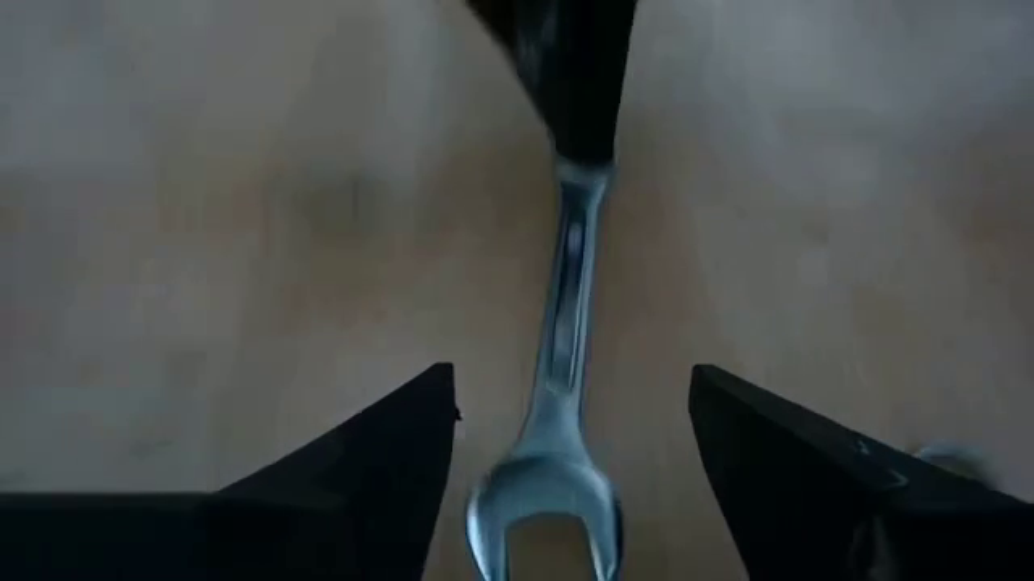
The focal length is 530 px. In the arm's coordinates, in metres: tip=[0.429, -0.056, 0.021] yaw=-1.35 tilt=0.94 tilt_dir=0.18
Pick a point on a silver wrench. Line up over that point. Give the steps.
Silver wrench: at (546, 478)
Where the gripper would land: (561, 415)
Offset right in the picture ≈ -0.004 m
Offset up in the picture ≈ -0.014 m
Picture right, in the arm's axes = (cos(yaw), sin(yaw)) = (cos(-1.35), sin(-1.35)) = (0.219, -0.976)
Picture up, in the arm's axes = (-sin(yaw), cos(yaw)) = (0.976, 0.219)
Move = offset right × picture right + offset up × picture up = -0.004 × (0.219, -0.976) + (-0.014) × (0.976, 0.219) = (-0.015, 0.001) m
New position = tip + move = (0.429, -0.056) + (-0.015, 0.001) = (0.414, -0.055) m
Length of the move = √((-0.015)² + 0.001²) = 0.015 m
Lined up to begin with (within 0.02 m)? 0.015 < 0.02, so yes
